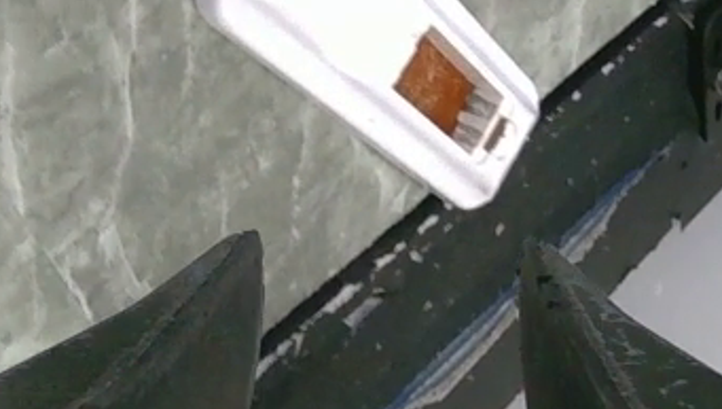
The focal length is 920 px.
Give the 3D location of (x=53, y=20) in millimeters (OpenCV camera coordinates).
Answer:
(-67, -41, 204)

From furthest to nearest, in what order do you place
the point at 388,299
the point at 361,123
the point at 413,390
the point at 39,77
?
the point at 413,390 > the point at 388,299 > the point at 361,123 > the point at 39,77

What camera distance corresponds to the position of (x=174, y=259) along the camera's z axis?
0.25 metres

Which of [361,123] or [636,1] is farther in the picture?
[636,1]

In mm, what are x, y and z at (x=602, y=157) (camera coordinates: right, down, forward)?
(101, -19, 375)

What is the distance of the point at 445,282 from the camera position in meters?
0.33

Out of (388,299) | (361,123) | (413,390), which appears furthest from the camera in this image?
(413,390)

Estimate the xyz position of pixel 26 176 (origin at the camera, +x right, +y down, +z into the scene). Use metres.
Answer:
(-0.076, -0.007, 0.214)

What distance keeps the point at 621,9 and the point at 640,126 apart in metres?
0.06

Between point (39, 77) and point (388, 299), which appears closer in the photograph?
point (39, 77)

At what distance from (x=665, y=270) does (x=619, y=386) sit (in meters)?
0.39

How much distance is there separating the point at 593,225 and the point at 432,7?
0.17 meters

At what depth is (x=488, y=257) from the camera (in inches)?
13.63

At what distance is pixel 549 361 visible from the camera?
110 millimetres

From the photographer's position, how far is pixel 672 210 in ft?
1.41

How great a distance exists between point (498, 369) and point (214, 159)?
6.85 inches

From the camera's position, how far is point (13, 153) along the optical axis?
210 mm

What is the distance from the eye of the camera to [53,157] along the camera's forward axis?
0.710ft

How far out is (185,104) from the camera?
235mm

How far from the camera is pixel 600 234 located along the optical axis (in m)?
0.39

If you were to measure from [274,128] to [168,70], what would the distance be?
3.9 cm

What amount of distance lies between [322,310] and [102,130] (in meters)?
0.10
